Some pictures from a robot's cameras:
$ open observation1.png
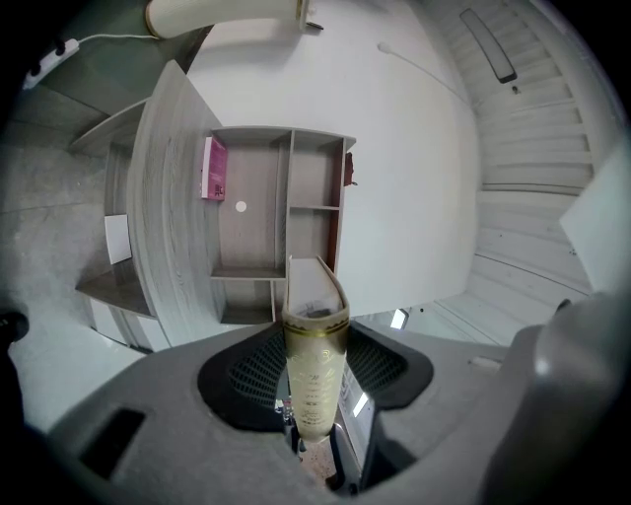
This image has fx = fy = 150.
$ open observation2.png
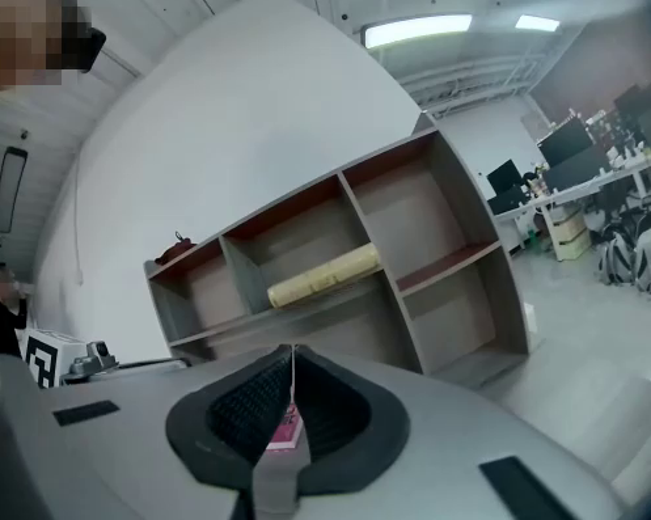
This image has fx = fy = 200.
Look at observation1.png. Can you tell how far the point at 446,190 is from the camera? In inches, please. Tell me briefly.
33.2in from the camera.
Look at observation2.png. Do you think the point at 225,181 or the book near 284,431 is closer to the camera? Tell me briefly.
The book near 284,431 is closer.
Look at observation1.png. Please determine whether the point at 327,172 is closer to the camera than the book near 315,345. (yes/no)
No.
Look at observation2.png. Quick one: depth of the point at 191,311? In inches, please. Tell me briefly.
Its depth is about 22.4in.
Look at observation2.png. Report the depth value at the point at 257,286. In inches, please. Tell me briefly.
Roughly 19.6in.
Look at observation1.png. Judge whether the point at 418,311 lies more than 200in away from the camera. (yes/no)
No.
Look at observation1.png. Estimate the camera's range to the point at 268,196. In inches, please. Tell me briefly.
The depth is 26.3in.
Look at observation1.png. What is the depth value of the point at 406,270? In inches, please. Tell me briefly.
Close to 36.4in.
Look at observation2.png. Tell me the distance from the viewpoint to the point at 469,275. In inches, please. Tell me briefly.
I'd estimate 19.4in.
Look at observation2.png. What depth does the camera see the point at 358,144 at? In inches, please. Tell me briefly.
Maybe 20.4in.
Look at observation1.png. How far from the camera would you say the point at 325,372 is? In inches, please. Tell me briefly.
That's 3.8in.
